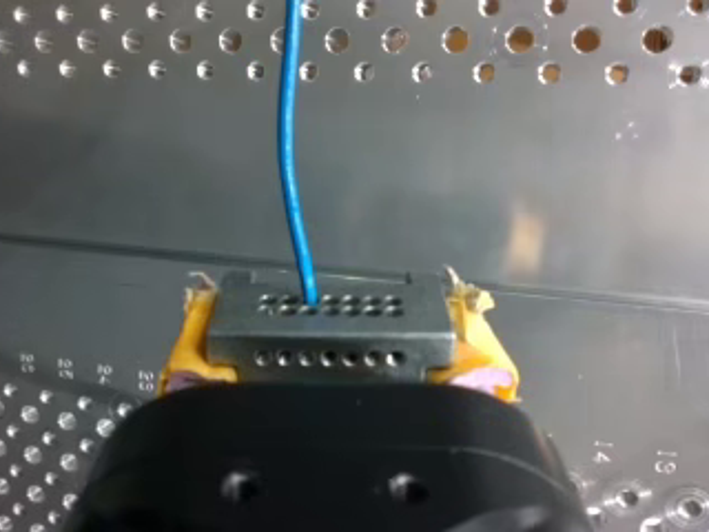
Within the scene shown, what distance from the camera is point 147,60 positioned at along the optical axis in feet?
0.812

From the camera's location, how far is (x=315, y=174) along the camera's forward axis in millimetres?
240

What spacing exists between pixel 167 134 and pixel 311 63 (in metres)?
0.063

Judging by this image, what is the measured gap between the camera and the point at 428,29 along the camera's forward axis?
0.220 meters

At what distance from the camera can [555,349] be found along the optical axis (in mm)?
230

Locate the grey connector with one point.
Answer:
[326,318]

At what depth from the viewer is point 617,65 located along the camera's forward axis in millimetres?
208

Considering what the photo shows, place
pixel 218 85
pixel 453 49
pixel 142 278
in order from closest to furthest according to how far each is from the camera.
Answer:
pixel 453 49 < pixel 218 85 < pixel 142 278

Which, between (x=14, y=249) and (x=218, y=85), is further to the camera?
(x=14, y=249)

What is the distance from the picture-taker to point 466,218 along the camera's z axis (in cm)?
22.9

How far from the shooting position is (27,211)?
0.275m

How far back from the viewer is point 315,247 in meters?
0.245

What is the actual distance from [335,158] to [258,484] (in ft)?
0.573

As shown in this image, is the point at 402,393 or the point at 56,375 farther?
the point at 56,375

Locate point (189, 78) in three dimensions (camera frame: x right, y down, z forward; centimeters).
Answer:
(-6.1, -6.9, 24.5)

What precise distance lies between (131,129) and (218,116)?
0.122 ft

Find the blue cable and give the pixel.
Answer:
(291, 167)

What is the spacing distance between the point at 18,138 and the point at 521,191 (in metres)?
0.201

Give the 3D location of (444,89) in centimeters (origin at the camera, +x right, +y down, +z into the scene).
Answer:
(3.0, -5.8, 22.2)
